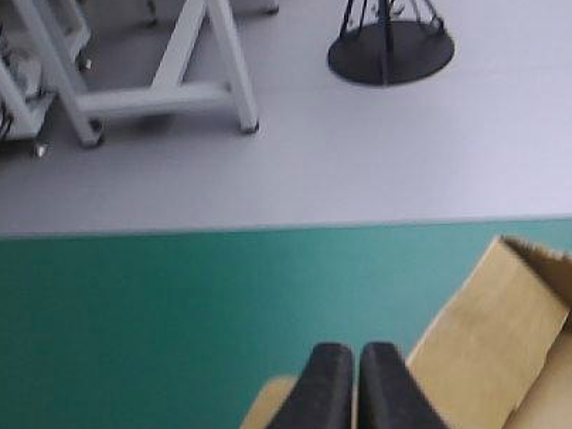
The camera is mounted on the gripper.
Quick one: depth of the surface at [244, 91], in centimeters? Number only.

233.9

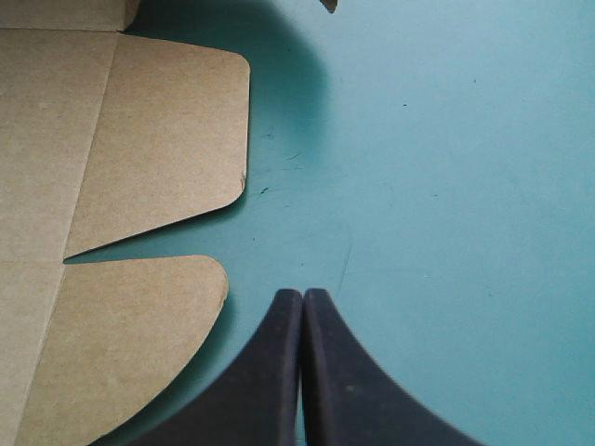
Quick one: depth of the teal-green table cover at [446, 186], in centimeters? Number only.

27.7

